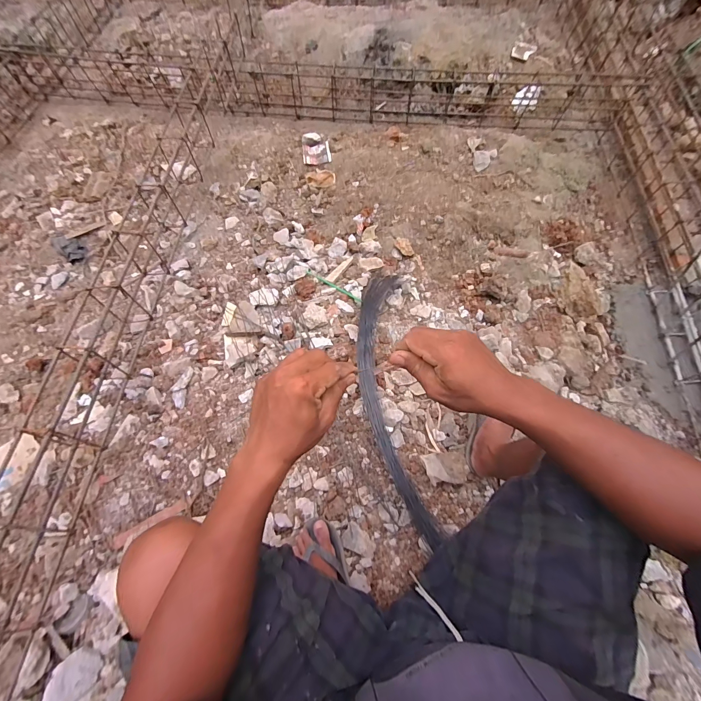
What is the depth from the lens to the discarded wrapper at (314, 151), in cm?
130.8
